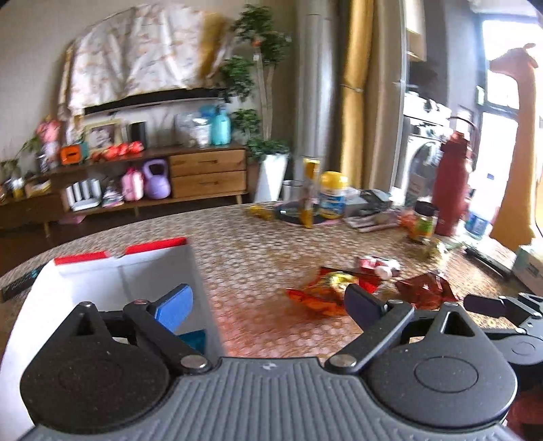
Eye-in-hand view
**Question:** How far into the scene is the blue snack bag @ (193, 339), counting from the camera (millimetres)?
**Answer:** 239mm.

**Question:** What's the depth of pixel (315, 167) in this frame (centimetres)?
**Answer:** 52.0cm.

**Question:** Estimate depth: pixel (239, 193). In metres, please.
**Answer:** 1.702m.

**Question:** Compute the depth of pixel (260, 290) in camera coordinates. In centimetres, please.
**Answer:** 38.0cm.

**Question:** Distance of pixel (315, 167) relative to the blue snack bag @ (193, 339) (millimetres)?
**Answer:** 410mm.

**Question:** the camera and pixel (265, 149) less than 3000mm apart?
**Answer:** Yes.

